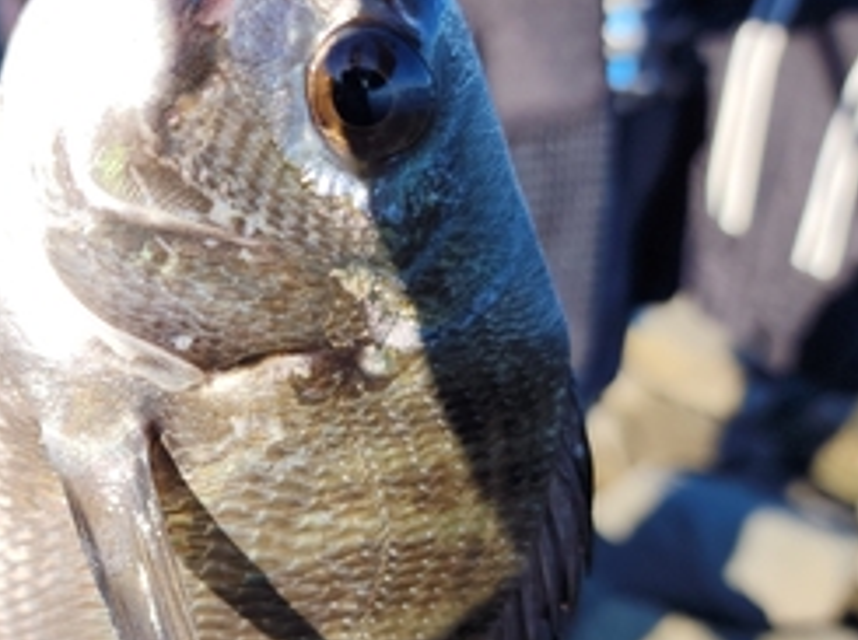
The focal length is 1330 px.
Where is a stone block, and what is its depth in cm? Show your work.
Location: (723, 550)
Edge pixels: (597, 515), (852, 585)
Apparent size = sqrt((852 - 597)^2 + (585 - 515)^2) = 264 px
True size ≈ 21.3 cm
Distance from the camera = focal length * true size / apparent size = 1330 * 21.3 / 264 = 107.3 cm
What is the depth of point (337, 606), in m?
0.376
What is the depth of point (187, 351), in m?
0.346
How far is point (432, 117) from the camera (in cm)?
32.3
